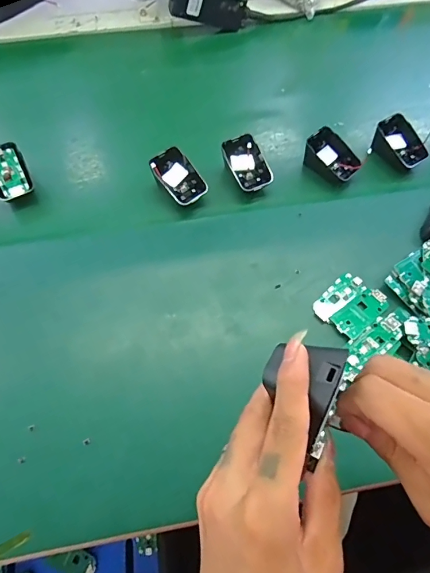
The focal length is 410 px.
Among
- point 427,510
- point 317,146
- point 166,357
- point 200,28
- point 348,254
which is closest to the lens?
point 427,510

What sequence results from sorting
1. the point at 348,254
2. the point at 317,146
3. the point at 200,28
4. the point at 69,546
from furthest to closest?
the point at 200,28 → the point at 317,146 → the point at 348,254 → the point at 69,546

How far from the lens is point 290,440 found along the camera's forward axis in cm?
19.6

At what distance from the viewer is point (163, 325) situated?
41.7cm

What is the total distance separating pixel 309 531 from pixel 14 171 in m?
0.48

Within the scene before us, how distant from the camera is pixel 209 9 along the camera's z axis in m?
0.62

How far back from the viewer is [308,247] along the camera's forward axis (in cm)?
45.6

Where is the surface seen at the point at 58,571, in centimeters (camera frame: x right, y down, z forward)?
(-19.1, 34.6, 51.5)

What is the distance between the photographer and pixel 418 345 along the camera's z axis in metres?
0.39

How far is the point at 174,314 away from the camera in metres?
0.42

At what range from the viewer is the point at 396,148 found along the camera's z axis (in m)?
0.52

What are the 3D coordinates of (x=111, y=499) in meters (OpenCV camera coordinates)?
(-0.089, 0.183, 0.361)

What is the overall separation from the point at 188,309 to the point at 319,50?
612 millimetres

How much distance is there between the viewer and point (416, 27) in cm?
74.0

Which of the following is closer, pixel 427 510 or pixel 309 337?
pixel 427 510

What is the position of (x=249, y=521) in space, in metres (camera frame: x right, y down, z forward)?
(0.015, 0.102, 0.182)

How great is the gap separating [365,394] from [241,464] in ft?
0.24

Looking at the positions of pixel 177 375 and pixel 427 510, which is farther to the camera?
pixel 177 375

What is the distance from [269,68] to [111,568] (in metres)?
0.80

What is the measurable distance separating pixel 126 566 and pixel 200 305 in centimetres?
34.9

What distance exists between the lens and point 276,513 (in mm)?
182

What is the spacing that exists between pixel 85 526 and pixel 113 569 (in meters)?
0.22

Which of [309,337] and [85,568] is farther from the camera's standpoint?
[85,568]
